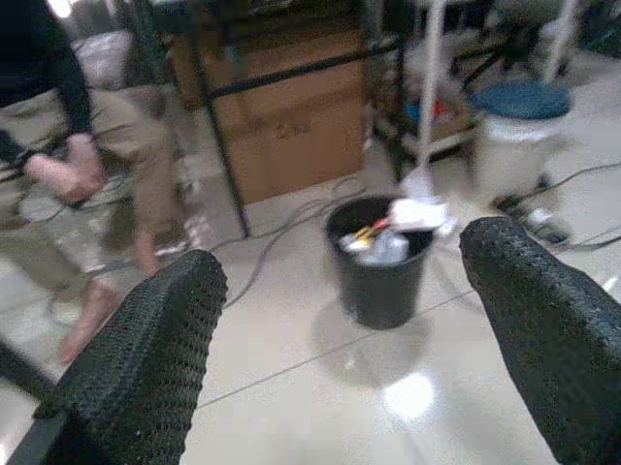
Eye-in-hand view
[request] Compared with the spot at [401, 285], is the spot at [538, 116] farther from the camera? Answer yes or no.
[reply] Yes.
[request] Estimate the distance between the camera and the spot at [276, 416]. (in m) A rough figure will do.
[reply] Approximately 0.82 m.
[request] Identify whichever of the spot at [412, 322] and the spot at [140, 348] lies farther from the camera.
[reply] The spot at [412, 322].
[request] Work out how far the spot at [524, 129] is from the camera's viewpoint. (in m) A rough figure will do.
[reply] Approximately 1.09 m.
[request] What's the camera depth reading for the spot at [213, 111]? (in m) A rough figure will do.
[reply] Approximately 1.01 m.
